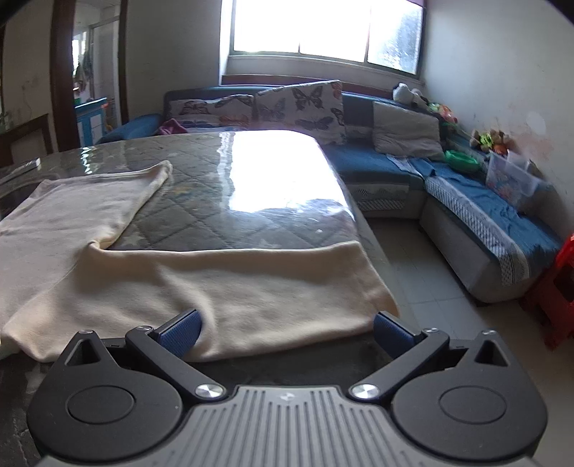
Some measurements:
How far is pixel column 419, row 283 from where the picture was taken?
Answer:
46.0 inches
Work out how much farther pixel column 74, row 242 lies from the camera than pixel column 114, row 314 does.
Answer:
1.9 inches
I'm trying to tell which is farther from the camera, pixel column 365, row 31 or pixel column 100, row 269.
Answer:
pixel column 365, row 31
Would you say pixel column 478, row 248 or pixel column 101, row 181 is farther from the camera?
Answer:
pixel column 478, row 248
